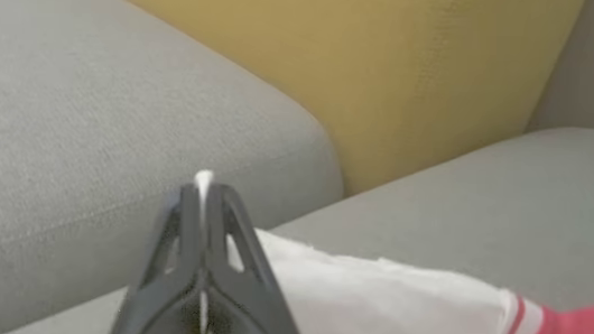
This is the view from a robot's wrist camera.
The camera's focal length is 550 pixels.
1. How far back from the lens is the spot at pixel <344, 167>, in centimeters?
69.2 centimeters
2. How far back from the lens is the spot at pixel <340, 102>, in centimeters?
66.9 centimeters
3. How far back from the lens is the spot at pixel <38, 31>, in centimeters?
61.8 centimeters
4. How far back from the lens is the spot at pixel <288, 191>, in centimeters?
56.4 centimeters
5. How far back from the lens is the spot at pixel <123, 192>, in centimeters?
43.7 centimeters
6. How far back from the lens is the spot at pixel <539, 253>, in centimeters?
40.6 centimeters
